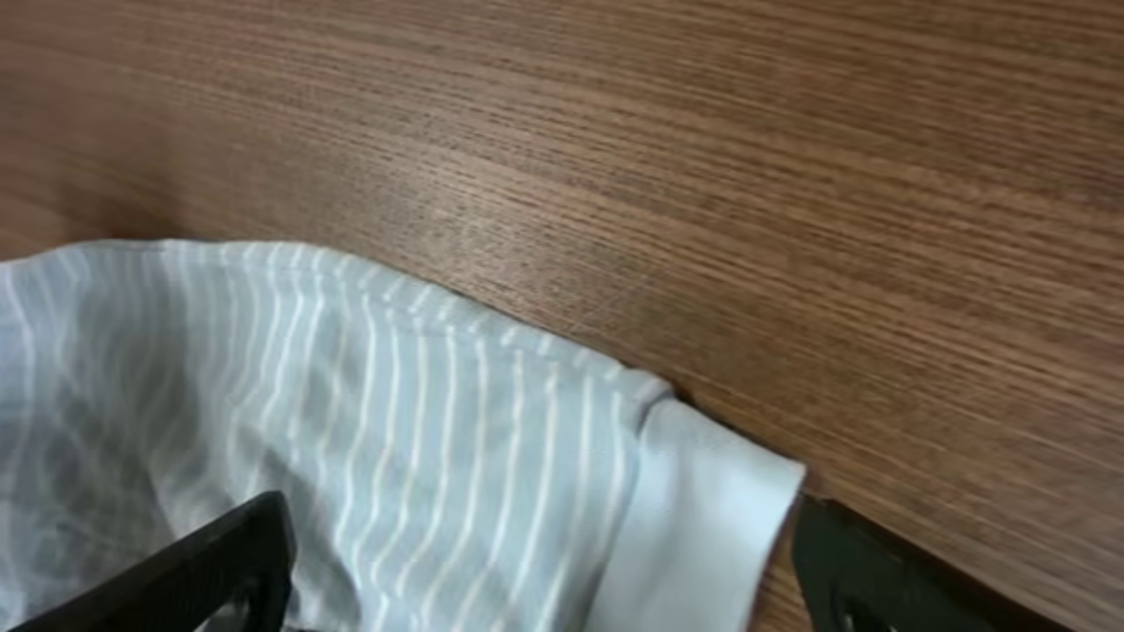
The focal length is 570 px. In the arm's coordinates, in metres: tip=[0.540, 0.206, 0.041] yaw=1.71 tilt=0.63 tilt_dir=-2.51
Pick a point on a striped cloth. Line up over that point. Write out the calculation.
Striped cloth: at (524, 499)
Where the gripper would land: (616, 480)
Gap right in the picture ~ -0.025 m
Gap up in the picture ~ -0.007 m
Picture right, in the arm's axes = (cos(yaw), sin(yaw)) = (cos(1.71), sin(1.71)) = (-0.139, 0.990)
Picture up, in the arm's axes = (-sin(yaw), cos(yaw)) = (-0.990, -0.139)
Move = gap right * picture right + gap up * picture up = -0.025 * (-0.139, 0.990) + (-0.007) * (-0.990, -0.139) = (0.010, -0.024) m
Target = tip + move = (0.540, 0.206) + (0.010, -0.024) = (0.550, 0.182) m
Distance to move = sqrt(0.010**2 + (-0.024)**2) = 0.026 m
Lined up already (within 0.02 m)? 0.026 >= 0.02, so no
